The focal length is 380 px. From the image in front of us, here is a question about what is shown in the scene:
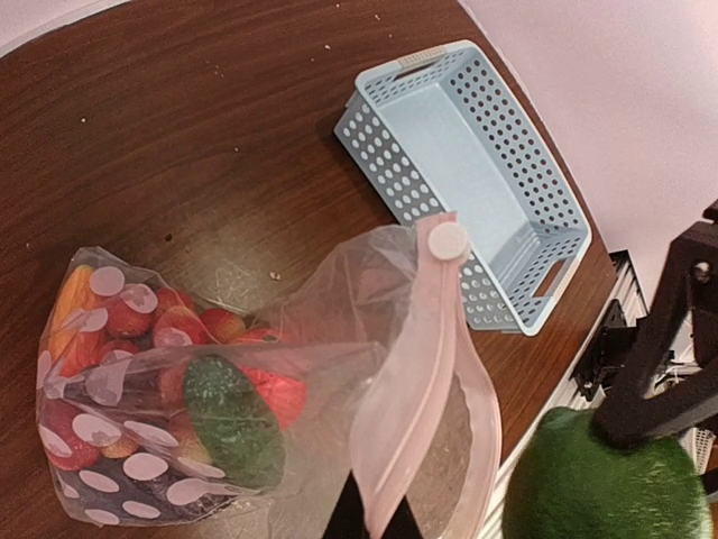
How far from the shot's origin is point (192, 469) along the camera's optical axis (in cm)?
18.9

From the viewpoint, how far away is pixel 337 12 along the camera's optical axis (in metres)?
0.402

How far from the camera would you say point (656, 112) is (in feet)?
1.464

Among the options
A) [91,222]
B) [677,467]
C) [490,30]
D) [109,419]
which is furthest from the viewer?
[490,30]

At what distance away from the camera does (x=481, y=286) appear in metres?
0.346

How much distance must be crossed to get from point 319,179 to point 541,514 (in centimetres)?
33.5

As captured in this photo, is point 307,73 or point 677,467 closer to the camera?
point 677,467

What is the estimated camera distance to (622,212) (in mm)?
595

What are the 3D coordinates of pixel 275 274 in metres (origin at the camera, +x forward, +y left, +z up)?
(0.324, 0.082, 0.006)

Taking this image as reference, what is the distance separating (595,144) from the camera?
1.836 feet

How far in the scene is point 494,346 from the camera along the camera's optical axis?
43.0 cm

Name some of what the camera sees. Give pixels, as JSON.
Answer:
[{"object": "zipper", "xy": [417, 371]}]

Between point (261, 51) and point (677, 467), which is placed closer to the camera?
point (677, 467)

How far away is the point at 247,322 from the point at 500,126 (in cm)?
37.8

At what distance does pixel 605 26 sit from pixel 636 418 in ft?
2.087

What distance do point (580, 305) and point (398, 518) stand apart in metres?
0.573

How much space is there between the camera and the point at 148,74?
28.8 cm

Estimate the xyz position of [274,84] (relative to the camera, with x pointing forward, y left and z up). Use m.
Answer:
(0.348, 0.098, 0.204)
